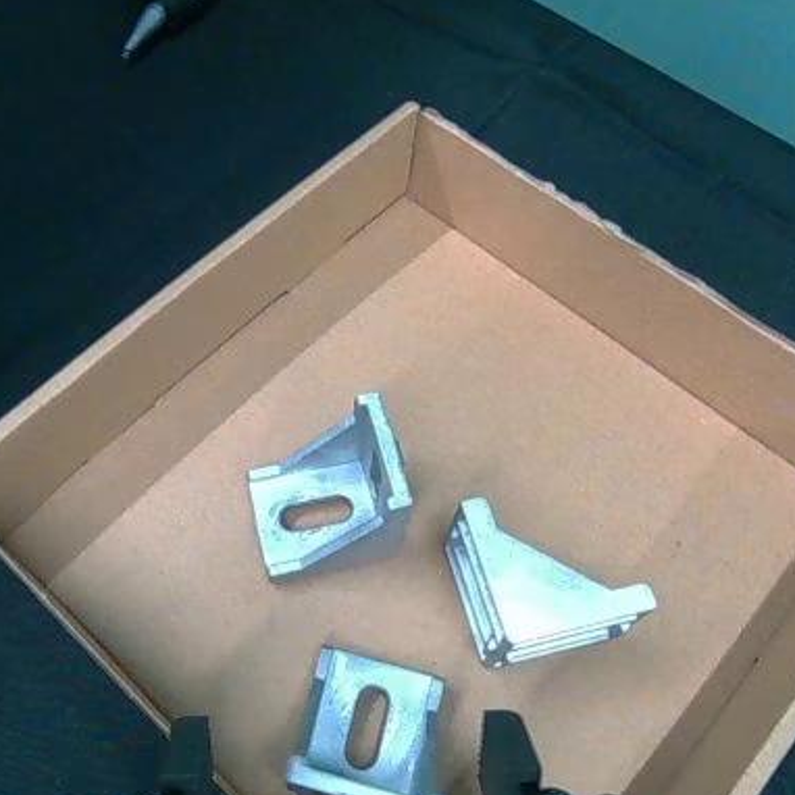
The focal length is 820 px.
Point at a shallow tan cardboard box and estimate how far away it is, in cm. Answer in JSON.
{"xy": [567, 379], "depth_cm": 27.6}
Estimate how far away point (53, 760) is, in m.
0.22
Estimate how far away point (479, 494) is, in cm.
25.6
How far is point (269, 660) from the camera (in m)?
0.23
